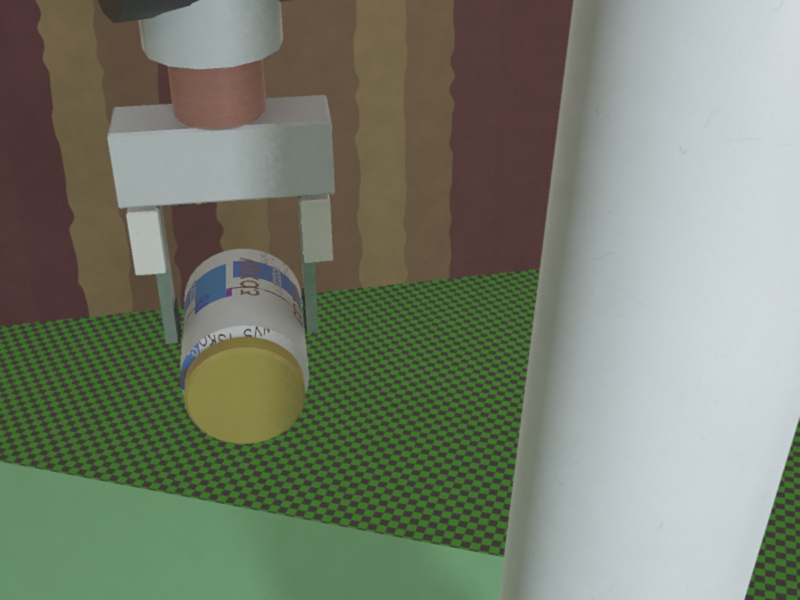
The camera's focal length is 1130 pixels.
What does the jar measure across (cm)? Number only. 7.4
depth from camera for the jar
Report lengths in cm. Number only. 65.3
